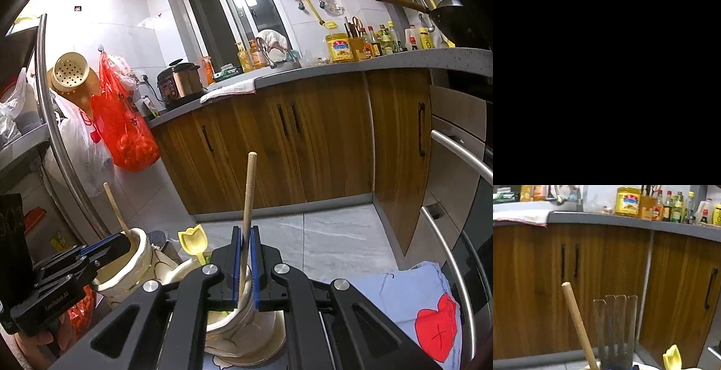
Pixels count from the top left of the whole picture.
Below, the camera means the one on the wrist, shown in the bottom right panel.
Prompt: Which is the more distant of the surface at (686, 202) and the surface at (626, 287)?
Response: The surface at (686, 202)

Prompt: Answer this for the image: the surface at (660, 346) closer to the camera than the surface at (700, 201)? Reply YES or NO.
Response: YES

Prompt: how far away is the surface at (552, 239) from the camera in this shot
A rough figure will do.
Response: 34 inches

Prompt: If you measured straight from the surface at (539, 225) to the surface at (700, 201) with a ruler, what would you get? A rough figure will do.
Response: 43 inches

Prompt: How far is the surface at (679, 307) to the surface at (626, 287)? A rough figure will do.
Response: 13 inches

